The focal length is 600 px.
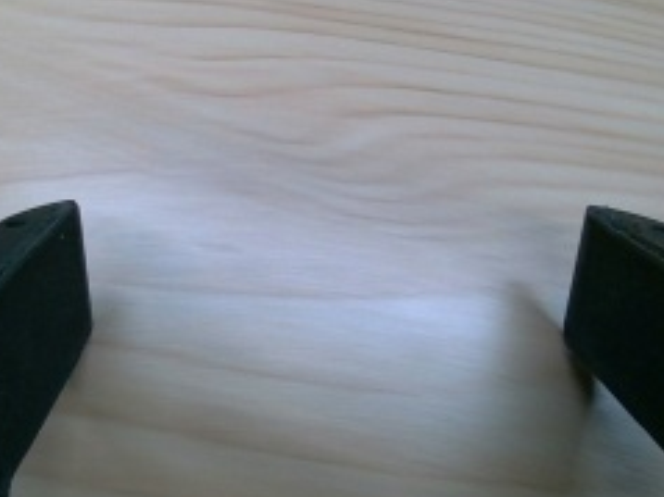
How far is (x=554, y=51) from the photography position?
13.6cm

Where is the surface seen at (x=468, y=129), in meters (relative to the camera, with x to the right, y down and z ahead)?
(0.027, -0.025, 0.125)

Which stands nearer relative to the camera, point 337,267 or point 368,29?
point 337,267

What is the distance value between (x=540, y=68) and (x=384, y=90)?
35 millimetres

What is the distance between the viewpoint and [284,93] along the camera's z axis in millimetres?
124

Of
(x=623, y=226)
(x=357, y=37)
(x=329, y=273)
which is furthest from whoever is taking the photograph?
(x=357, y=37)

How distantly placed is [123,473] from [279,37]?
0.092m

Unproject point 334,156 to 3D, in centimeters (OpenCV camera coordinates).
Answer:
(0.0, -1.8, 11.9)

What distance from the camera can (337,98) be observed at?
12.5cm

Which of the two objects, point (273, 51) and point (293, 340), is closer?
point (293, 340)

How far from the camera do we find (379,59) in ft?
0.427

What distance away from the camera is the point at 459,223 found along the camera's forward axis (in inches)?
4.54

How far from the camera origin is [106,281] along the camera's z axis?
103mm

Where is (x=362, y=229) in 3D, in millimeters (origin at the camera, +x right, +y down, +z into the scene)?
(5, -4, 113)

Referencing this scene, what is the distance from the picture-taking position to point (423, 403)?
0.101m

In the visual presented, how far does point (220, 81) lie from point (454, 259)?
2.34 inches

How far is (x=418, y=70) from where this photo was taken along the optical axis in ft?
0.426

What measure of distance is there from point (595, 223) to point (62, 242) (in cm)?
7.4

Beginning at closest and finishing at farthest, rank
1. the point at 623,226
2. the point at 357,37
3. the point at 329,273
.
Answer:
the point at 623,226 < the point at 329,273 < the point at 357,37

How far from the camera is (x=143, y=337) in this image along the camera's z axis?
10.0 cm

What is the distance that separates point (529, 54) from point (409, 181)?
0.146 feet

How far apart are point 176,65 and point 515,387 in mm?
91
